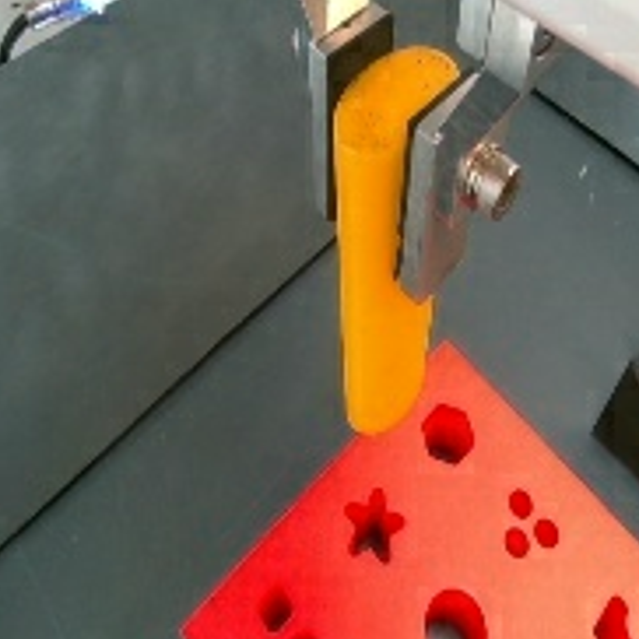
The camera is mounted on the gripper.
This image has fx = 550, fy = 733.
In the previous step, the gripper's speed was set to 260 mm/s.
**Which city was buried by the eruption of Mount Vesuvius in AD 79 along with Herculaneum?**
The city of Pompeii was buried by that eruption.

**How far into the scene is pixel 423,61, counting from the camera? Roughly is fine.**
around 14 cm

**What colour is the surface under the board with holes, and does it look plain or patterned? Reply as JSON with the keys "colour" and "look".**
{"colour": "dark grey", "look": "plain"}

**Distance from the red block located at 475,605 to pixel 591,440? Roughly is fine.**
around 16 cm

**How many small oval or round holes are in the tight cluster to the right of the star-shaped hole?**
Three

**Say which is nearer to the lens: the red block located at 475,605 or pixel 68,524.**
the red block located at 475,605

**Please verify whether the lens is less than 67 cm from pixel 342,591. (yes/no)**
yes

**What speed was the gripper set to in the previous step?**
260 mm/s

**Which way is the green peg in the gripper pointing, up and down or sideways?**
Up and down, but it's yellow-orange, not green.

